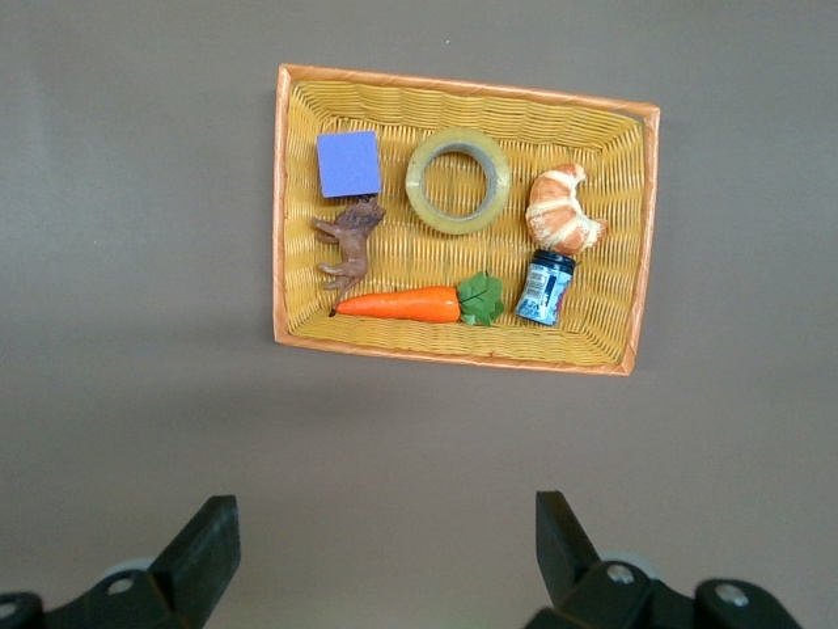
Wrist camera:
If your gaze crosses the photo side to side and lands on the croissant earlier than the brown figurine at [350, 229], which edge is it heading toward, right or left? -> Left
To find the croissant in the image after spotting the purple cube at [347, 156], should I look left or right? -> Right
If the purple cube at [347, 156] were stacked directly on top of the tape, which way would the purple cube at [347, 156] have to shift sideways in the image: right or left? -> Right
From the camera's view, to which side is the tape displaced from the gripper, left or right? -> Right
